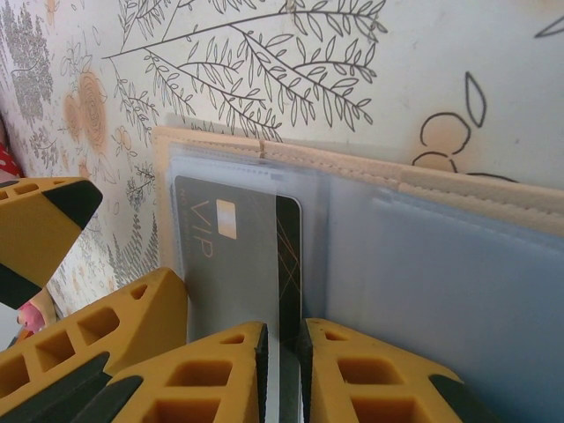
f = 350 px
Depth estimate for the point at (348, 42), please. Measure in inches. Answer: It's roughly 3.0 inches from the lens.
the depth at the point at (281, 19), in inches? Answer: I'd say 3.4 inches.
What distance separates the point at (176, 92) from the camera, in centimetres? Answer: That's 12.9 centimetres.
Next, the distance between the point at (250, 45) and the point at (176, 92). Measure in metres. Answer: Roughly 0.045 metres.
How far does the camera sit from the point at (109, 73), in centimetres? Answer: Approximately 17.0 centimetres.
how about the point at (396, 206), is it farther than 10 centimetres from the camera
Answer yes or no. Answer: no
